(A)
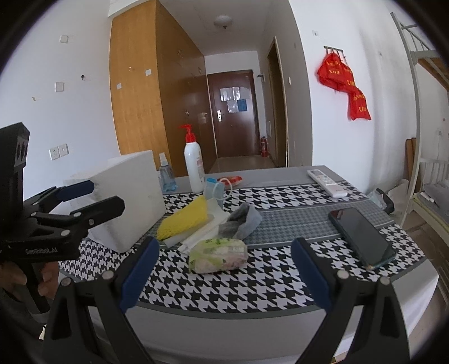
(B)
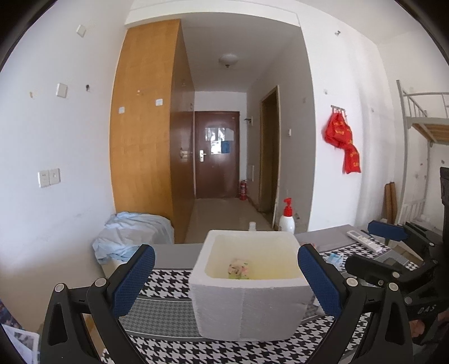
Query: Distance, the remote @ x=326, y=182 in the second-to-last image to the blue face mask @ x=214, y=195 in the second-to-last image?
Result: As the crow flies, the remote @ x=326, y=182 in the second-to-last image to the blue face mask @ x=214, y=195 in the second-to-last image is 31.3 cm.
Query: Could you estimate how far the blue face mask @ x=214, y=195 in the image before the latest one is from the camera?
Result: Measured from the camera, the blue face mask @ x=214, y=195 in the image before the latest one is 34.6 cm away.
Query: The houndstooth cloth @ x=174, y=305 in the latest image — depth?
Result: Measured from the camera, the houndstooth cloth @ x=174, y=305 in the latest image is 32.6 cm away.
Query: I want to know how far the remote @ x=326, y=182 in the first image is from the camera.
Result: Along the camera's viewing axis, the remote @ x=326, y=182 in the first image is 41.6 cm out.
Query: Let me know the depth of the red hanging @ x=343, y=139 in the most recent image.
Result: The red hanging @ x=343, y=139 in the most recent image lies at roughly 123.7 cm from the camera.
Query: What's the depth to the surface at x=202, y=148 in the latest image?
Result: From where the picture was taken, the surface at x=202, y=148 in the latest image is about 378.4 cm away.
